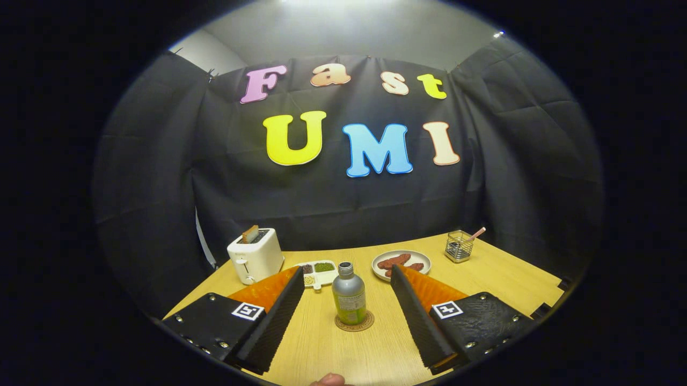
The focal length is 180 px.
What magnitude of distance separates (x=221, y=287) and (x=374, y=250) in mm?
583

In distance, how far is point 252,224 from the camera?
2.387ft

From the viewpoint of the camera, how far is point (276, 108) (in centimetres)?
69.9

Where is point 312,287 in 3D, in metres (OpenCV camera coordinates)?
(-0.106, 0.288, 0.443)

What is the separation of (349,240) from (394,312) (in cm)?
49.8

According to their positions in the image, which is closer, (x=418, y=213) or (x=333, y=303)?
(x=333, y=303)

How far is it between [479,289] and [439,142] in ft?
2.734

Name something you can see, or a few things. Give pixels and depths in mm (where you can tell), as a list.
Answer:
- toaster (255, 254): 401 mm
- bottle (349, 294): 243 mm
- table (504, 273)

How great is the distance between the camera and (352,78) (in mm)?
734

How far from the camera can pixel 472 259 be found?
46.1cm

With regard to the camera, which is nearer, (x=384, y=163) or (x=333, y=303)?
(x=333, y=303)

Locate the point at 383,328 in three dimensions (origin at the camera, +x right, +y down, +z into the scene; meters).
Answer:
(0.072, 0.311, 0.267)

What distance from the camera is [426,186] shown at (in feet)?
2.726

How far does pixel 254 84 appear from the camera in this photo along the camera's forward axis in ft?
2.159

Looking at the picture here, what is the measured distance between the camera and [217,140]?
0.652m

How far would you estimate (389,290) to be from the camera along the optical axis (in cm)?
40.2

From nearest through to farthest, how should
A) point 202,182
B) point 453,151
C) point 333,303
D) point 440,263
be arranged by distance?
point 333,303, point 440,263, point 202,182, point 453,151

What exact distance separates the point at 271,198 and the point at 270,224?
14.1 centimetres
